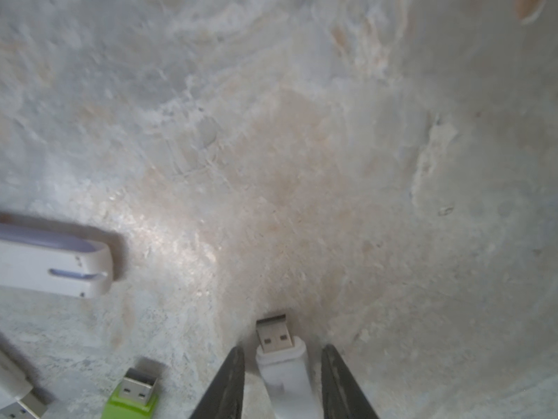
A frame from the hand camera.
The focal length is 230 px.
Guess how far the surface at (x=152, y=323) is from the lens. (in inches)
4
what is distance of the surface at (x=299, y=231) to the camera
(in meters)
0.08
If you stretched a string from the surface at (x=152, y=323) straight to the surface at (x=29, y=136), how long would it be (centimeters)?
7
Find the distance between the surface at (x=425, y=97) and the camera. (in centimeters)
7
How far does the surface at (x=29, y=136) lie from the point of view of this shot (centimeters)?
8
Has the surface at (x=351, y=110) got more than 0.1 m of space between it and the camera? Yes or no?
No
